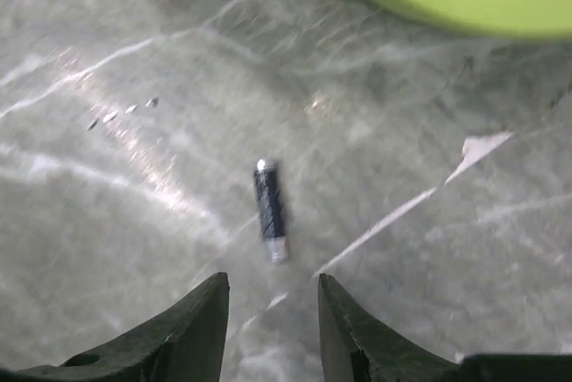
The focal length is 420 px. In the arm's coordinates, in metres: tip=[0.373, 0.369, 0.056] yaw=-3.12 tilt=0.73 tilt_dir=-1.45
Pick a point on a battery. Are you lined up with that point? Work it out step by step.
Battery: at (271, 210)
Where the gripper would land if it went straight down: (282, 261)
Error right in the image ≈ -0.005 m
Error up in the image ≈ 0.022 m
Image right, in the arm's axes = (cos(yaw), sin(yaw)) = (cos(-3.12), sin(-3.12)) = (-1.000, -0.022)
Image up, in the arm's axes = (-sin(yaw), cos(yaw)) = (0.022, -1.000)
Move = error right × image right + error up × image up = -0.005 × (-1.000, -0.022) + 0.022 × (0.022, -1.000) = (0.005, -0.022) m
Goal = tip + move = (0.373, 0.369) + (0.005, -0.022) = (0.378, 0.347) m
Length of the move = √(0.005² + (-0.022)²) = 0.023 m
Lined up (within 0.02 m)? 0.023 ≥ 0.02, so no
